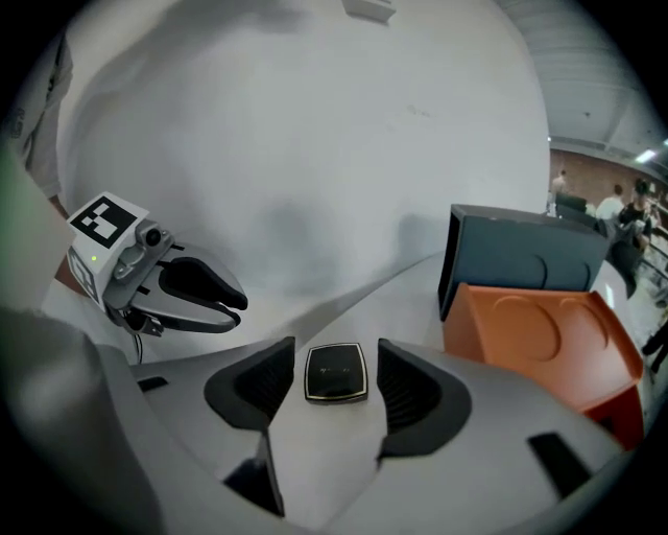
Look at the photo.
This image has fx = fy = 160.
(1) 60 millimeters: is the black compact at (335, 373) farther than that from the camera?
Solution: yes
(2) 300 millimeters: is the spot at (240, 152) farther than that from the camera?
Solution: no
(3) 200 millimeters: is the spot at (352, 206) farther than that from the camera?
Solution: yes
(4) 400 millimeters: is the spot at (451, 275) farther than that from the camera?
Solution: no
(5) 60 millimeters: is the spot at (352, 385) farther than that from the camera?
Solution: yes
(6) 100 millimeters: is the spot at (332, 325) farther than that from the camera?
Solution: yes
